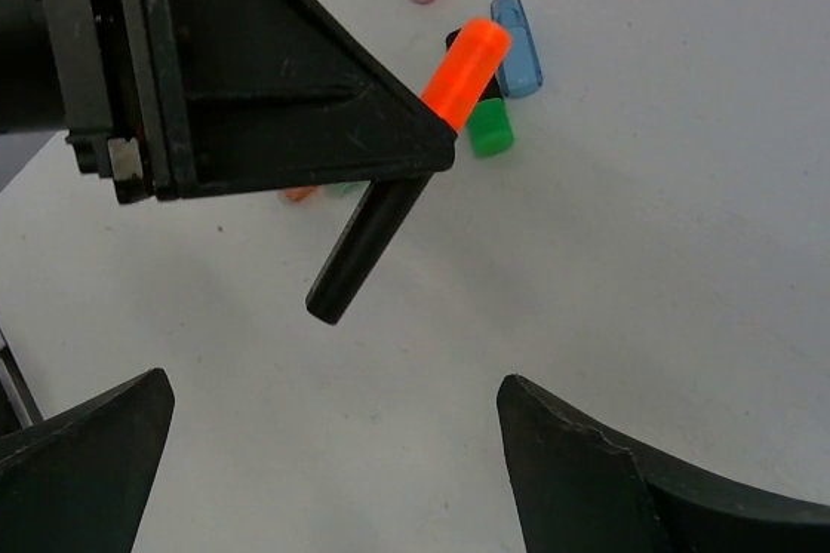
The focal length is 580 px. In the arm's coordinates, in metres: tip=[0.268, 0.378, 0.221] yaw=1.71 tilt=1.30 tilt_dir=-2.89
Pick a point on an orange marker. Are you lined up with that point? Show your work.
Orange marker: at (464, 74)
Where the gripper would land, going straight down: (482, 484)
Error right in the image ~ 0.040 m (as if seen from straight overhead; perspective puts the point's pixel left of the landing spot)
Error up in the image ~ 0.091 m
Image right, in the arm's axes = (cos(yaw), sin(yaw)) = (cos(1.71), sin(1.71)) = (-0.139, 0.990)
Image up, in the arm's axes = (-sin(yaw), cos(yaw)) = (-0.990, -0.139)
Move = error right * image right + error up * image up = 0.040 * (-0.139, 0.990) + 0.091 * (-0.990, -0.139) = (-0.096, 0.027) m
Goal = tip + move = (0.268, 0.378) + (-0.096, 0.027) = (0.172, 0.405) m
Distance to move = sqrt((-0.096)**2 + 0.027**2) = 0.100 m
Lined up (within 0.02 m)? 0.100 >= 0.02, so no
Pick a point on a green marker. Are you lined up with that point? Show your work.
Green marker: at (486, 126)
Where the gripper would land, going straight down: (482, 484)
Error right in the image ~ 0.024 m
Error up in the image ~ 0.217 m
Image right, in the arm's axes = (cos(yaw), sin(yaw)) = (cos(1.71), sin(1.71)) = (-0.139, 0.990)
Image up, in the arm's axes = (-sin(yaw), cos(yaw)) = (-0.990, -0.139)
Move = error right * image right + error up * image up = 0.024 * (-0.139, 0.990) + 0.217 * (-0.990, -0.139) = (-0.218, -0.006) m
Goal = tip + move = (0.268, 0.378) + (-0.218, -0.006) = (0.050, 0.372) m
Distance to move = sqrt((-0.218)**2 + (-0.006)**2) = 0.218 m
Lined up (within 0.02 m)? 0.218 >= 0.02, so no
